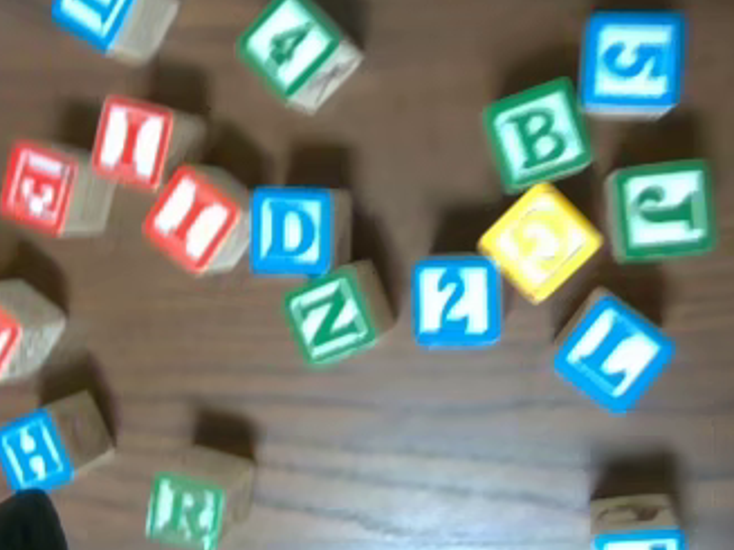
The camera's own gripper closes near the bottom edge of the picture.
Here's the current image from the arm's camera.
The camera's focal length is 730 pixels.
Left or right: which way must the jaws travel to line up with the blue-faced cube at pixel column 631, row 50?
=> The answer is right.
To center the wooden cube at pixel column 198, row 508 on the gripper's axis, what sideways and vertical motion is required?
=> To line the gripper up with the wooden cube at pixel column 198, row 508 in its own frame, it should move 8.0 cm left and 13.3 cm down.
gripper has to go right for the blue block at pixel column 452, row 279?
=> Yes
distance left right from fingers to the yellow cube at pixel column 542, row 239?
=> About 4.6 cm right, I think.
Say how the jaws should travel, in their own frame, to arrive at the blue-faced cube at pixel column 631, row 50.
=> Move the gripper 7.4 cm right, 3.5 cm up and 17.3 cm forward.
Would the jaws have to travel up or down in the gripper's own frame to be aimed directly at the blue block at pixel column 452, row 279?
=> In the end effector's frame, the vertical direction toward the blue block at pixel column 452, row 279 is down.
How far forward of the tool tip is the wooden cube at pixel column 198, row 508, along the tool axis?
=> It's 14.4 cm.
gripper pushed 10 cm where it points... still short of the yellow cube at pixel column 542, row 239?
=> Yes
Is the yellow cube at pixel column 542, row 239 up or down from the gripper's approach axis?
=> In the gripper's own frame, pointing straight at the yellow cube at pixel column 542, row 239 requires the gripper to move down.
